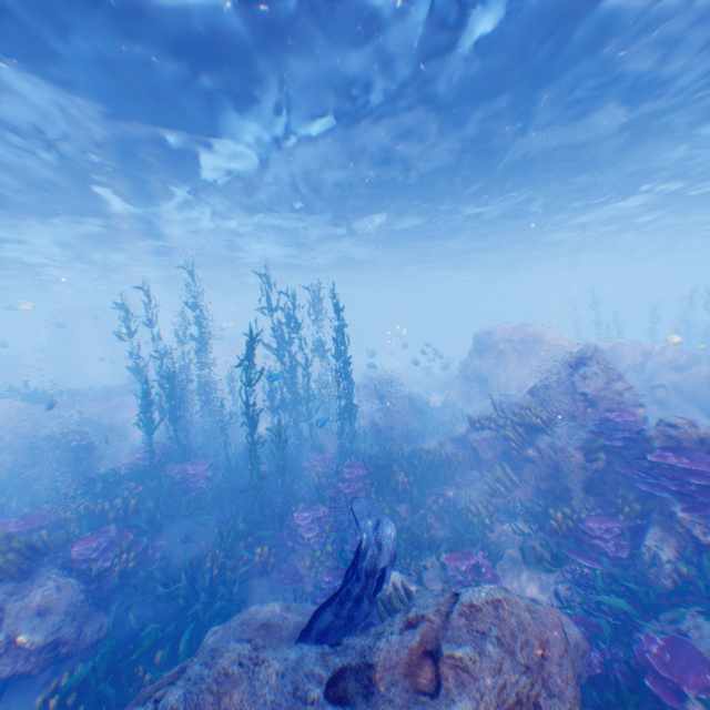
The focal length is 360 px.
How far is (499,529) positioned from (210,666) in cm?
737

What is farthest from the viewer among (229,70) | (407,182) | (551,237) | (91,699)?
(551,237)

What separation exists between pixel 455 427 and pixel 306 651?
36.4 feet

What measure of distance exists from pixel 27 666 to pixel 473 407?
1825cm

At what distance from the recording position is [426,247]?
3123cm

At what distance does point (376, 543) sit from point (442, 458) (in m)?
6.91

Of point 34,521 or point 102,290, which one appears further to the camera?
point 102,290

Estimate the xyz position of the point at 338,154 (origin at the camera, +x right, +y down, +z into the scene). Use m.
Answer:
(-0.64, -7.92, 14.05)

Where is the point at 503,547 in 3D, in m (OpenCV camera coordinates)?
(3.59, 4.66, 8.60)

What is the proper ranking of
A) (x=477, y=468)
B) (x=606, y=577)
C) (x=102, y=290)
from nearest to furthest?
(x=606, y=577) → (x=477, y=468) → (x=102, y=290)

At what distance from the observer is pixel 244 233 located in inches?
925

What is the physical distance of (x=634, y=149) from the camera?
601 inches

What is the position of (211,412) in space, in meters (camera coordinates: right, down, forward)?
(-6.78, 2.70, 16.77)

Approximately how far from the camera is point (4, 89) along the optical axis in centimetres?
944

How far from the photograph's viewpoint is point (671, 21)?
8695 mm

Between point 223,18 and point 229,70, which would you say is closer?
point 223,18

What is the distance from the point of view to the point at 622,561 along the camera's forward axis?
6.97 m

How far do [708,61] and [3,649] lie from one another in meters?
21.6

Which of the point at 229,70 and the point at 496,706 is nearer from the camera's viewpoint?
the point at 496,706

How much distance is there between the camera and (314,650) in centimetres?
442

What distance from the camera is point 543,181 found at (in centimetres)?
1811

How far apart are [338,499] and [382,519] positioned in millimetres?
4975

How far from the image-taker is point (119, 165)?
1377cm
